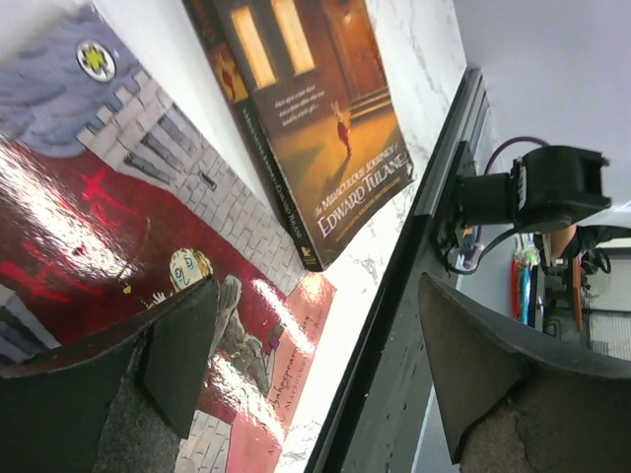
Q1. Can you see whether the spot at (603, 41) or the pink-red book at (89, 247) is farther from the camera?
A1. The farther one is the spot at (603, 41).

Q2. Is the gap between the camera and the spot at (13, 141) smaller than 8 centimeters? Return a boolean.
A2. false

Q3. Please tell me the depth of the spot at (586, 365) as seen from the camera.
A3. 6.6 centimeters or so.

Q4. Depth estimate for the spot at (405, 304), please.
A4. About 36.3 centimeters.

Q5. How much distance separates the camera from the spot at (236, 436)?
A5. About 18.5 centimeters from the camera.

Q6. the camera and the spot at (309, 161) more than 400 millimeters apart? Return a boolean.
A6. false

